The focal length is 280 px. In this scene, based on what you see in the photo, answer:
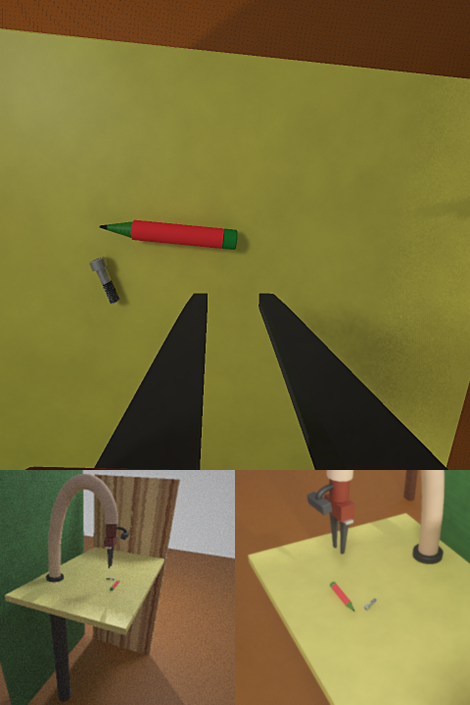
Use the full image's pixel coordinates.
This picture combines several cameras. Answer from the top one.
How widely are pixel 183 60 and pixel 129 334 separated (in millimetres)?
256

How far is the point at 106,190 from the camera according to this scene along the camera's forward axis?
0.801 ft

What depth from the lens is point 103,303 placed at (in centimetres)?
25.9

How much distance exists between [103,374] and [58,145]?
226 millimetres

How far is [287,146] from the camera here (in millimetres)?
253

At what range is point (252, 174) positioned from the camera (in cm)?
25.4

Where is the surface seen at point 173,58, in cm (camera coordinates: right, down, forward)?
(-5.3, -15.1, 23.4)

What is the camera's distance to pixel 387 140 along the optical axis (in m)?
0.260

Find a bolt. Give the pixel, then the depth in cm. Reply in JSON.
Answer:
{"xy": [105, 278], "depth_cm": 24.4}

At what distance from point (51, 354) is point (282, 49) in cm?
126.1

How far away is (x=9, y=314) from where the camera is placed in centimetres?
25.3

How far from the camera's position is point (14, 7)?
1.006 metres

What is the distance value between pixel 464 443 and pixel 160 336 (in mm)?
1872

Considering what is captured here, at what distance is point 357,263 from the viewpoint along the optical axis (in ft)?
0.899

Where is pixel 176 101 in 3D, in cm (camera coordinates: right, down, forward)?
(-5.2, -11.6, 23.9)

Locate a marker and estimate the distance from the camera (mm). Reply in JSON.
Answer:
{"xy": [176, 234], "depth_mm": 237}

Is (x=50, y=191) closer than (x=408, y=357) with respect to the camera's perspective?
Yes
